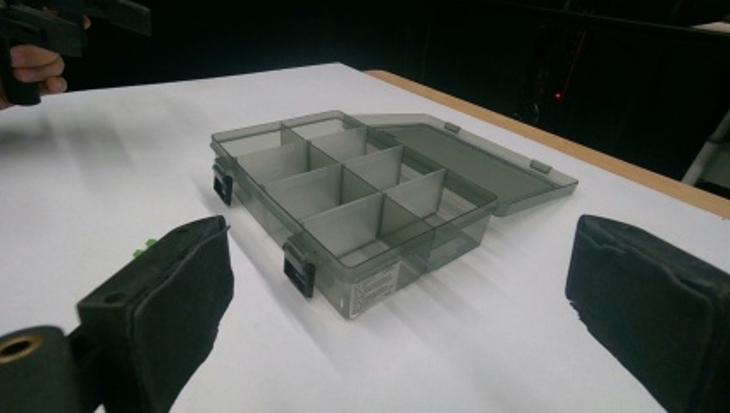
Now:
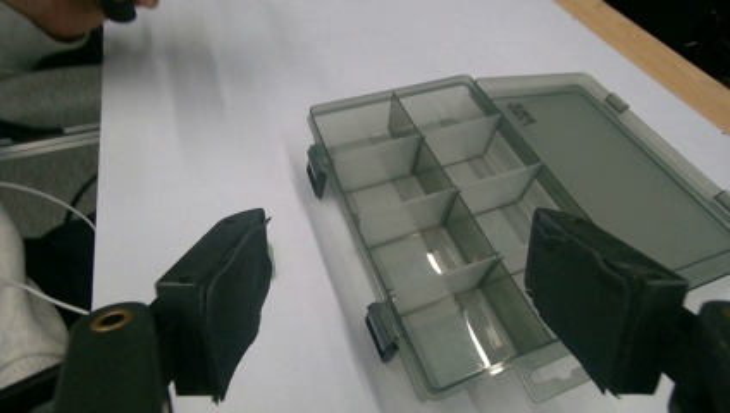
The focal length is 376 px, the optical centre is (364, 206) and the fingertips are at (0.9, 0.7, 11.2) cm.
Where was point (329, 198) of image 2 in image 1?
[237, 203]
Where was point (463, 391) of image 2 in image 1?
[381, 304]
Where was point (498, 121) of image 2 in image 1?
[366, 129]
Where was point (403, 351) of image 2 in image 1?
[321, 271]
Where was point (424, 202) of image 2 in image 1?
[317, 178]
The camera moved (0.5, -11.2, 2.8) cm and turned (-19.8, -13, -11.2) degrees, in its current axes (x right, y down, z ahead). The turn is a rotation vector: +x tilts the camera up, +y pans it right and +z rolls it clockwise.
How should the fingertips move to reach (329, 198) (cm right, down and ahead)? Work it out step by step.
Match in image 1: (237, 203)
Lens distortion: small
Corrected for the turn = (237, 203) rotated by (19.8, 13, 11.2) degrees = (337, 53)
Disparity in y = 53 - 198 = -145 px
Pixels from centre = 53 - 206 = -153 px
Depth = (focal length * move down - pixels from centre * move ahead) / disparity = (376 * (-11.2) - (-153) * 2.8) / (-145) = (-4211.2 - (-428.4)) / (-145) = -3782.8 / (-145) = 26.1 cm
Right of the camera = (x - centre x) * depth / focal length = (329 - 364) * 26.1 / 376 = -2.4 cm
Down from the camera = (y - centre y) * depth / focal length = (198 - 206) * 26.1 / 376 = -0.6 cm
From the fingertips = (right, down, depth) - fingertips = (-2.4, -0.6, 26.1) - (0.9, 0.7, 11.2) = (-3.3, -1.3, 14.9) cm
Would closing now pinch that exact spot? no
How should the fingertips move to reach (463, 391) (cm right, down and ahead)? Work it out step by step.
Match in image 1: (381, 304)
Lens distortion: small
Corrected for the turn = (381, 304) rotated by (19.8, 13, 11.2) degrees = (460, 183)
Disparity in y = 183 - 391 = -208 px
Pixels from centre = 183 - 206 = -23 px
Depth = (focal length * move down - pixels from centre * move ahead) / disparity = (376 * (-11.2) - (-23) * 2.8) / (-208) = (-4211.2 - (-64.4)) / (-208) = -4146.8 / (-208) = 19.9 cm
Right of the camera ≈ 5.4 cm
Down from the camera ≈ 9.9 cm
From the fingertips = (right, down, depth) - fingertips = (5.4, 9.9, 19.9) - (0.9, 0.7, 11.2) = (4.5, 9.2, 8.7) cm
Would closing now pinch that exact spot? no
